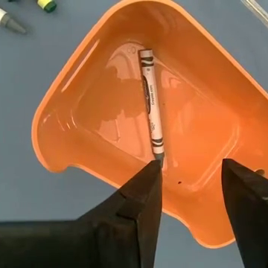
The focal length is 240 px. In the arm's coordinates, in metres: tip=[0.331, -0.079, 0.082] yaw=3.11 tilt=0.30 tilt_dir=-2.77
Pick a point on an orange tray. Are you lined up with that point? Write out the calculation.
Orange tray: at (116, 88)
Spot straight below the gripper: (153, 133)
Offset right in the image ≈ -0.026 m
Offset up in the image ≈ 0.033 m
Image right, in the arm's axes = (cos(yaw), sin(yaw)) = (cos(3.11), sin(3.11)) = (-1.000, 0.032)
Image up, in the arm's axes = (-sin(yaw), cos(yaw)) = (-0.032, -1.000)
Move = offset right × image right + offset up × image up = -0.026 × (-1.000, 0.032) + 0.033 × (-0.032, -1.000) = (0.025, -0.034) m
Goal = tip + move = (0.331, -0.079) + (0.025, -0.034) = (0.356, -0.113) m
Distance to move = √(0.025² + (-0.034)²) = 0.042 m
Lined up (within 0.02 m)? 0.042 ≥ 0.02, so no
